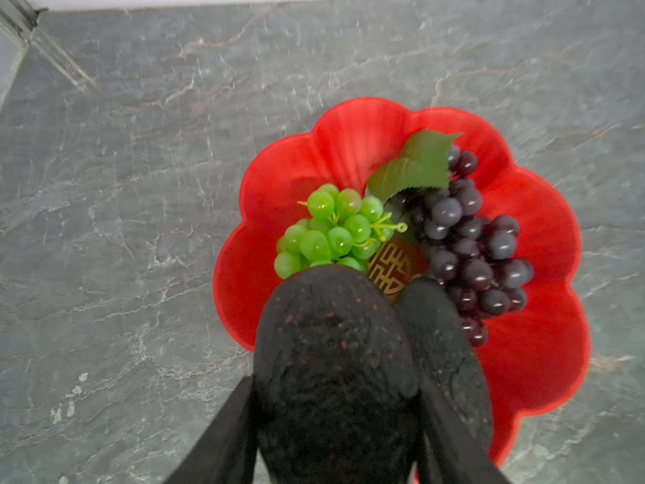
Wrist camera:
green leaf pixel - <421, 163>
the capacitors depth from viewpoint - not in the image
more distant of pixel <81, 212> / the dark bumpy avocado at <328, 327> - pixel <81, 212>
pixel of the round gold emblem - <388, 268>
